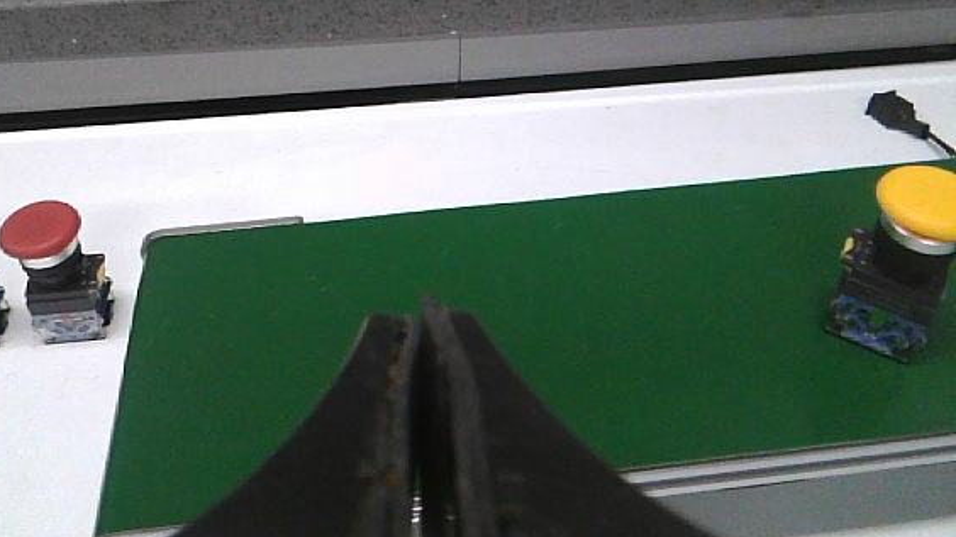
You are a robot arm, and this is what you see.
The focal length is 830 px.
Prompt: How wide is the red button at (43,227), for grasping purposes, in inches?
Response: 1.5 inches

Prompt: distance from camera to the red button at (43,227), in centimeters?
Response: 41.1 centimeters

